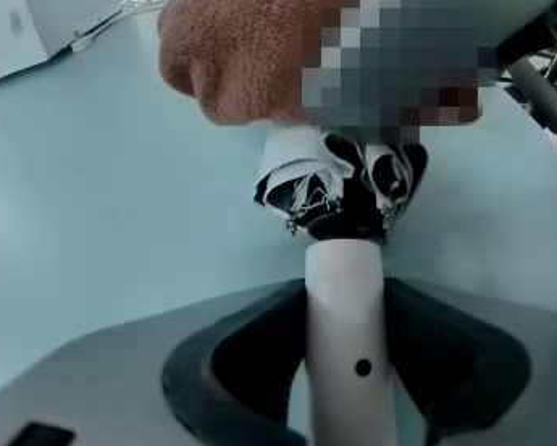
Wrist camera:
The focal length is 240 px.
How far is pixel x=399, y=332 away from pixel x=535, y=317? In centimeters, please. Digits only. 11.5
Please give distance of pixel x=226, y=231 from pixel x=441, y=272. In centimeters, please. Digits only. 12.2
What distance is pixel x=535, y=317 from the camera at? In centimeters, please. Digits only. 9.4
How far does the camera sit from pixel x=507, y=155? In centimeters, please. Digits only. 14.9
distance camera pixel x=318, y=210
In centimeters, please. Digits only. 9.0
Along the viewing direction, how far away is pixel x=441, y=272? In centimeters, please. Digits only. 11.8
